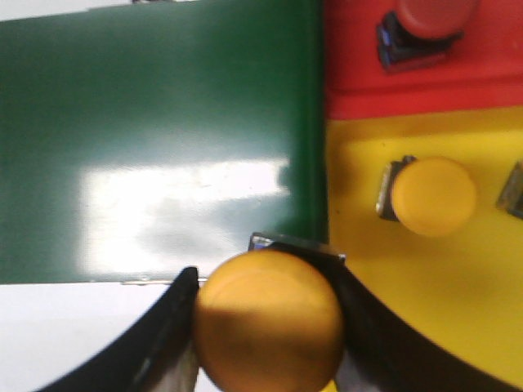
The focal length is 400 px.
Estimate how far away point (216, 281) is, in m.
0.094
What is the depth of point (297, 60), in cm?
20.3
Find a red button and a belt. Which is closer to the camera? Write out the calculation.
Red button: pixel (429, 20), depth ≈ 18.8 cm
Belt: pixel (156, 139), depth ≈ 21.3 cm
Comparison: 18.8 < 21.3
Closer: red button
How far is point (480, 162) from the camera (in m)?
0.253
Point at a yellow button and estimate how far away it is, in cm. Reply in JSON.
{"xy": [270, 319], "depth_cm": 8.9}
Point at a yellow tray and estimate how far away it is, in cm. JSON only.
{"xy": [425, 303], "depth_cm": 25.9}
